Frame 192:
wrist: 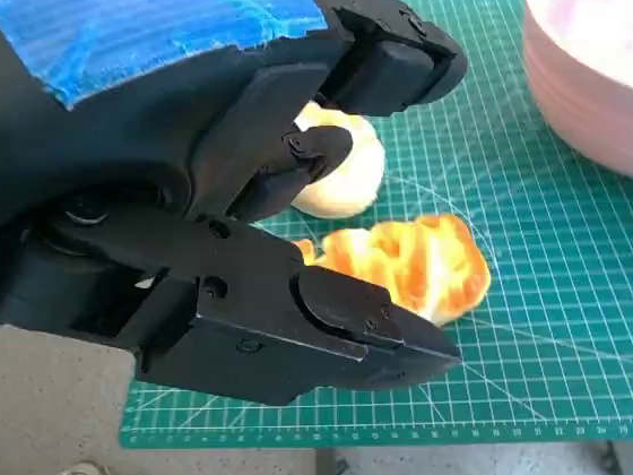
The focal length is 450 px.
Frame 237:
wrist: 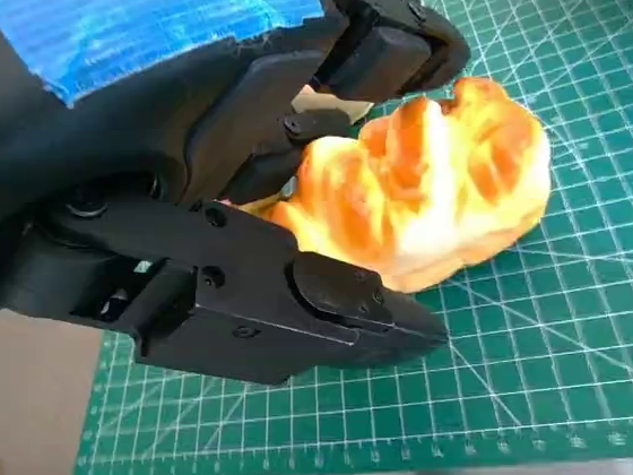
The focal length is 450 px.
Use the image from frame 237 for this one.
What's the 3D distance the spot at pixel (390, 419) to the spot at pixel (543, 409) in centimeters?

4.6

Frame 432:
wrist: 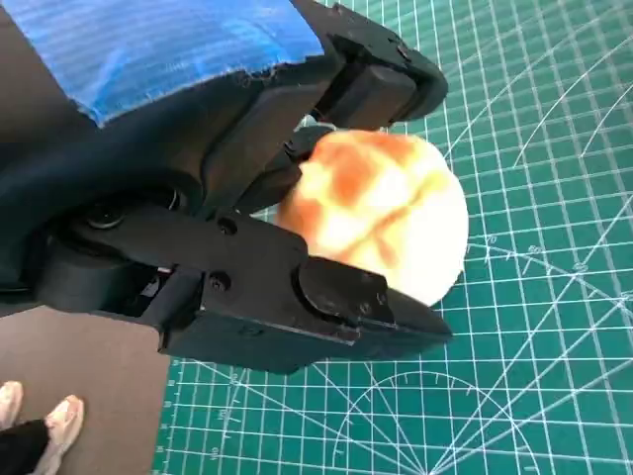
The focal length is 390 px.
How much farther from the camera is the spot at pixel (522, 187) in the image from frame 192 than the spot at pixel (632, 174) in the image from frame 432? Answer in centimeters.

14.2

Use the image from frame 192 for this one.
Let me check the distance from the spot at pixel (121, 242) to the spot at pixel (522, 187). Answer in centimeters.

27.5

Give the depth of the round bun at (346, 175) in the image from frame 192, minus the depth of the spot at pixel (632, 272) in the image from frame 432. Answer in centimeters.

12.7

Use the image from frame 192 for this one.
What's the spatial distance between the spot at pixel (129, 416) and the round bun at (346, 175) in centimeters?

17.9

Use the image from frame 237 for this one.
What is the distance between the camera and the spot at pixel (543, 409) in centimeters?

12.9

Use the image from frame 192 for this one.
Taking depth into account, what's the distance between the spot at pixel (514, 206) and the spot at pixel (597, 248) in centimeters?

5.1

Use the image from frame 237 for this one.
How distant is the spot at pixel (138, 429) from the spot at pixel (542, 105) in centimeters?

20.7

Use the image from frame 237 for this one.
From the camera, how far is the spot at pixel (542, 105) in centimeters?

17.7

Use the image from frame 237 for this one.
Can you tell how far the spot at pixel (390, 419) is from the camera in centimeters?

14.3

